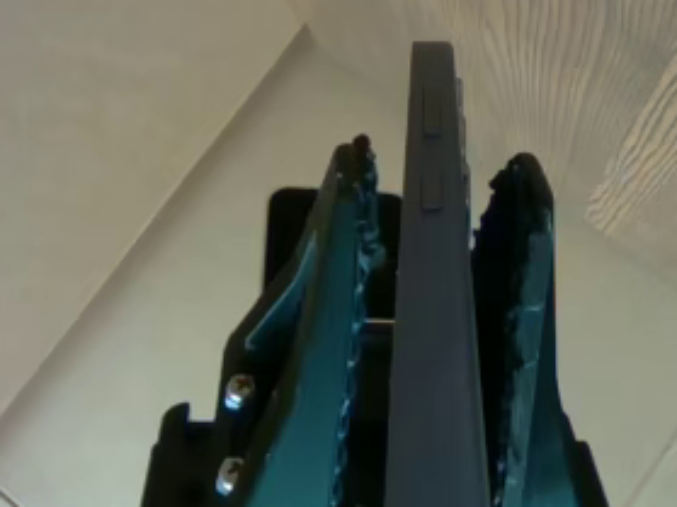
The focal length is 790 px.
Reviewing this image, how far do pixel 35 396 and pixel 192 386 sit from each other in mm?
197

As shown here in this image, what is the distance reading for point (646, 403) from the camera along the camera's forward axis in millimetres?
830

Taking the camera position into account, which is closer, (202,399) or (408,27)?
(408,27)

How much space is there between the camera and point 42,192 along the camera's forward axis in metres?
0.734

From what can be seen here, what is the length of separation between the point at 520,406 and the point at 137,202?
795 millimetres

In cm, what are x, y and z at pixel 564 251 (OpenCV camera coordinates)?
(25.8, -0.3, 87.1)

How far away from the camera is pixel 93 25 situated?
64.0cm

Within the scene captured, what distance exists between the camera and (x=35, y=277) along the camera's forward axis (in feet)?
2.668

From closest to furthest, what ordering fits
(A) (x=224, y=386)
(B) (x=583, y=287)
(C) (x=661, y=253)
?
1. (A) (x=224, y=386)
2. (C) (x=661, y=253)
3. (B) (x=583, y=287)

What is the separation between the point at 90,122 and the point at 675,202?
49.6 cm

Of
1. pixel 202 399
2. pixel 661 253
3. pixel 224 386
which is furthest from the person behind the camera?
pixel 202 399

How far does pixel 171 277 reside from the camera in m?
0.975

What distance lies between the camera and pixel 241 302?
0.958 meters

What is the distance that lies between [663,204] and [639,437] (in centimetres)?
33.5

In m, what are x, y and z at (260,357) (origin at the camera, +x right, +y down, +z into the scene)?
(-0.015, 0.022, 0.166)

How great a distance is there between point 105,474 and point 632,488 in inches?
24.17

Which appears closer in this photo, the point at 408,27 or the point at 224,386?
the point at 224,386

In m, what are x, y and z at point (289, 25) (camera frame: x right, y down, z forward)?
(-0.050, -0.251, 0.892)

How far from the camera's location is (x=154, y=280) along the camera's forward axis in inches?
38.55

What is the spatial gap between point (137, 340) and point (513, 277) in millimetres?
900

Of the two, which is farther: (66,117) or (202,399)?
(202,399)

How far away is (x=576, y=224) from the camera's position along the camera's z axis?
86.7 cm

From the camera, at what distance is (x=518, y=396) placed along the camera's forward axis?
124 millimetres
